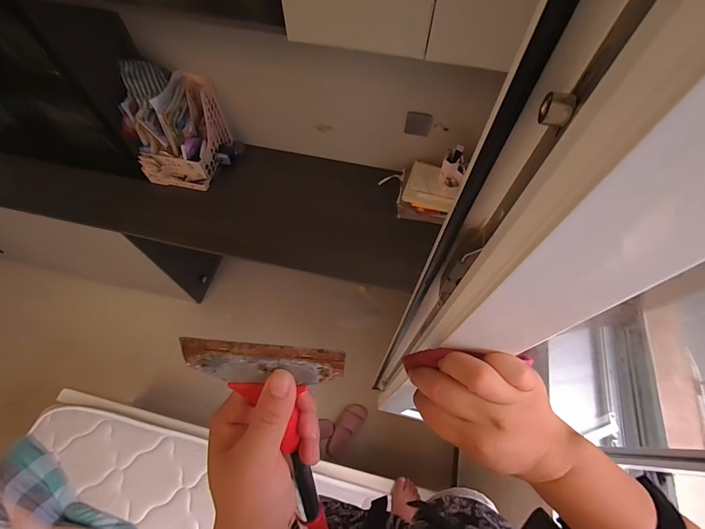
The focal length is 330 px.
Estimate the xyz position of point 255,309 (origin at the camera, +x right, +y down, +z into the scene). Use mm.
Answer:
(-565, 264, 1945)

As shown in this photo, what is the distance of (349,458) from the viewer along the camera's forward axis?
1.560m

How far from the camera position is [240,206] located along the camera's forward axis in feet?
5.499

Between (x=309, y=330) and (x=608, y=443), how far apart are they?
145.7 centimetres

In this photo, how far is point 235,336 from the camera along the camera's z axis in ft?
6.397

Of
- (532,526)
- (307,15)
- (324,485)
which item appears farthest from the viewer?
(324,485)

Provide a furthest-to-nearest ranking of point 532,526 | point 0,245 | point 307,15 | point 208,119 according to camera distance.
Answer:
point 0,245, point 208,119, point 307,15, point 532,526

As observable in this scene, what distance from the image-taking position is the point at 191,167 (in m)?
1.260

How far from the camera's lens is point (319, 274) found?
1.874 metres

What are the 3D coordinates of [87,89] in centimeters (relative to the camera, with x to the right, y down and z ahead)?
(-79.2, -52.3, 99.5)

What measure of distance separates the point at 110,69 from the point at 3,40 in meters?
0.358

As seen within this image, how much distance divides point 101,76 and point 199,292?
1.072 metres

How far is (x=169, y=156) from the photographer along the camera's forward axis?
1.263 meters

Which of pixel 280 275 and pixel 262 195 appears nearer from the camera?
pixel 262 195

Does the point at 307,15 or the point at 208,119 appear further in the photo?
the point at 208,119

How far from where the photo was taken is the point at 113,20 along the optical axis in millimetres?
1015

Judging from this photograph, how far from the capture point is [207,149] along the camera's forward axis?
1287 mm

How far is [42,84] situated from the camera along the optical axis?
3.973 feet

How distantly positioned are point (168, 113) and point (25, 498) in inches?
50.81

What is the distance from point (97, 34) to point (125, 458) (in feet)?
4.497

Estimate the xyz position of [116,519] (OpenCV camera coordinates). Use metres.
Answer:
(-0.732, 0.792, 1.035)

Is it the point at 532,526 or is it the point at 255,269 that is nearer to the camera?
the point at 532,526

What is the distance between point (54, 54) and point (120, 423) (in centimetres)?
116.8
